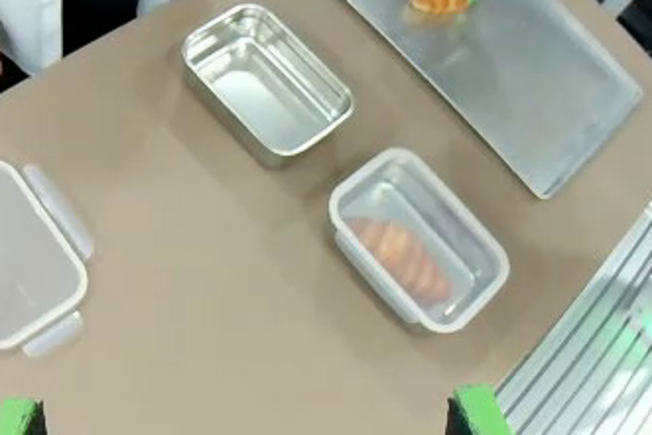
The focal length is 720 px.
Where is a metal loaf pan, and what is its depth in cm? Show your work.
Location: (255, 73)
Opposite edges: (210, 22), (318, 140)
Apparent span = sqrt((318 - 210)**2 + (140 - 22)**2) = 160 px
Actual span ~ 18.4 cm
Distance = focal length * actual span / apparent span = 720 * 18.4 / 160 = 82.8 cm
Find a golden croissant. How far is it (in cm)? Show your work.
Location: (398, 250)
Opposite edges: (369, 218), (444, 299)
Apparent span = sqrt((444 - 369)**2 + (299 - 218)**2) = 110 px
Actual span ~ 12.0 cm
Distance = focal length * actual span / apparent span = 720 * 12.0 / 110 = 78.5 cm
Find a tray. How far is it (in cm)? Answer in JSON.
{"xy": [517, 65], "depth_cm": 92.8}
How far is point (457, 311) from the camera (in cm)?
73.0
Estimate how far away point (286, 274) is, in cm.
74.5
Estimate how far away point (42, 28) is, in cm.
75.7
